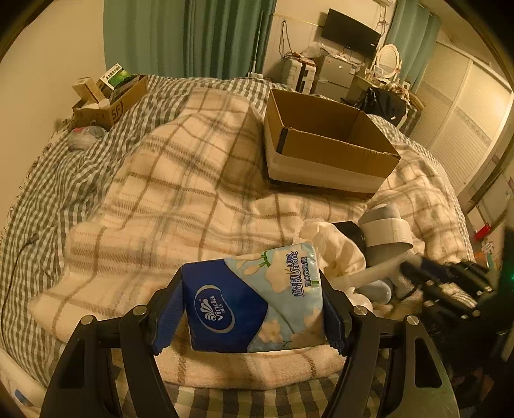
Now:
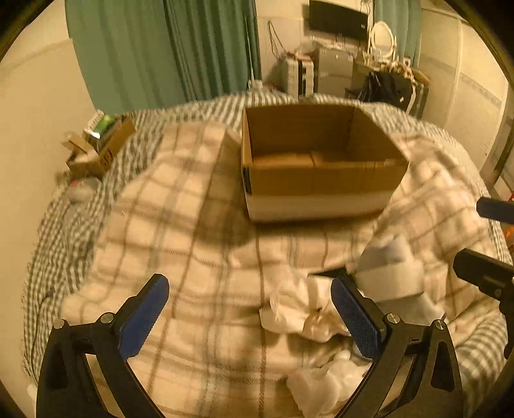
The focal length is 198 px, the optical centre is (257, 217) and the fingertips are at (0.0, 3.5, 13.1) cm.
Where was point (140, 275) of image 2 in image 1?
[161, 211]
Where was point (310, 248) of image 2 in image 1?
[318, 210]
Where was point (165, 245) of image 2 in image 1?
[192, 186]
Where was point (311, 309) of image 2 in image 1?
[328, 260]
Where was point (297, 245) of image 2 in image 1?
[308, 205]
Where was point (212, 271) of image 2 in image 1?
[235, 214]
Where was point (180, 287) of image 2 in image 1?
[207, 222]
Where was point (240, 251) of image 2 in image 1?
[260, 202]
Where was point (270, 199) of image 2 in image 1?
[294, 160]
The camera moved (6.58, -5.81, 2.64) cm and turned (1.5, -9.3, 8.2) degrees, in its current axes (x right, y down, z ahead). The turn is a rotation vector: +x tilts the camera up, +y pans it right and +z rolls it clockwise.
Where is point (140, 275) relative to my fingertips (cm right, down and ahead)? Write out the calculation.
Same point in image 1: (161, 211)
Lens distortion: too large to triangulate
Depth by eye ≈ 19.2 cm
Right of the camera ≈ -13.6 cm
Down from the camera ≈ 6.7 cm
From the fingertips = (right, down, depth) − fingertips = (-13.6, 6.7, 19.2) − (0.0, 3.5, 13.1) = (-13.6, 3.2, 6.1) cm
Would the fingertips close on that exact spot? no
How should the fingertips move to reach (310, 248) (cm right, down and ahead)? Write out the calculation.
Same point in image 1: (318, 210)
Lens distortion: small
With the camera's turn undone = (318, 210) rotated by (-1.5, 9.3, -8.2) degrees = (354, 203)
Parallax in y = 203 − 248 = -45 px
Pixels from centre = 203 − 217 = -14 px
Depth = (focal length × move down − pixels from centre × move ahead) ÷ parallax = (198 × (-5.81) − (-14) × 2.64) ÷ (-45) = (-1150.38 − (-36.96)) ÷ (-45) = -1113.42 ÷ (-45) = 24.7 cm
Right of the camera ≈ 6.8 cm
Down from the camera ≈ 4.0 cm
From the fingertips = (right, down, depth) − fingertips = (6.8, 4.0, 24.7) − (0.0, 3.5, 13.1) = (6.8, 0.5, 11.6) cm
Would the fingertips close on that exact spot? no
